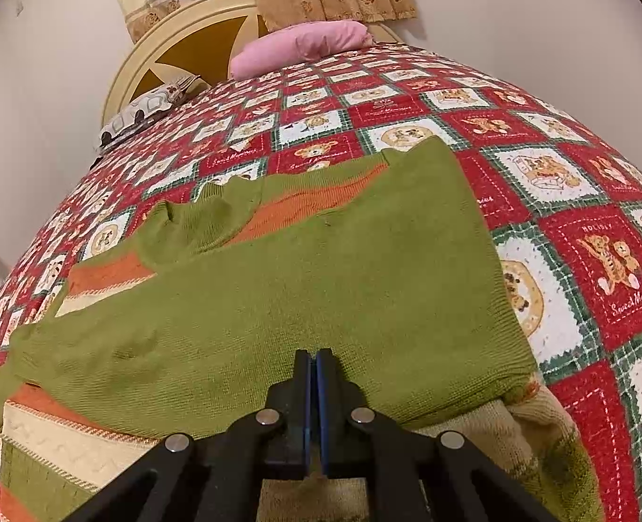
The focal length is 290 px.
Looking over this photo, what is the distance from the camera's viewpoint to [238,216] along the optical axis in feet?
0.713

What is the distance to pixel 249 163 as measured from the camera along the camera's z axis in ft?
0.974

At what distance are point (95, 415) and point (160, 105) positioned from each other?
1.343m

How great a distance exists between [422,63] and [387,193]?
55.3 cm

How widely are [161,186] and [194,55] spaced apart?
1386 mm

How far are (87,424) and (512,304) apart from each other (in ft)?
0.786

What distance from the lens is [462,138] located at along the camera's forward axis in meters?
0.226

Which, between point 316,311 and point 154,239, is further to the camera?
point 154,239

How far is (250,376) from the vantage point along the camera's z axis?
0.384 ft

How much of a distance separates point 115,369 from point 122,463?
59mm

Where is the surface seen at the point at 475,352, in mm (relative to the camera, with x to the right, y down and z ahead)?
(57, 33, 92)

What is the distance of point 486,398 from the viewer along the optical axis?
0.267ft

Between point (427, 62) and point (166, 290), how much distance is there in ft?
2.259

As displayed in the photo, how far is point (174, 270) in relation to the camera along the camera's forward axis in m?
0.187

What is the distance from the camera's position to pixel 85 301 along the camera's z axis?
20.2 centimetres

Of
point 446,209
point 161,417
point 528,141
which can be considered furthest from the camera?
point 528,141

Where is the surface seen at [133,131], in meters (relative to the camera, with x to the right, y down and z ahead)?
(-0.881, -0.640, 1.078)

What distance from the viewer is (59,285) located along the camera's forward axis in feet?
0.878

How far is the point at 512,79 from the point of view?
1.164 m

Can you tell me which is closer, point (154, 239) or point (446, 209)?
point (446, 209)

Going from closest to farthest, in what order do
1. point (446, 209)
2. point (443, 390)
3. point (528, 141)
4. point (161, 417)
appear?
point (443, 390), point (161, 417), point (446, 209), point (528, 141)

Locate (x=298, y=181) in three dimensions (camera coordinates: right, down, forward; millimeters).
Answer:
(-18, -64, 227)

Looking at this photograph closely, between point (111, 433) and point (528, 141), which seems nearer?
point (111, 433)
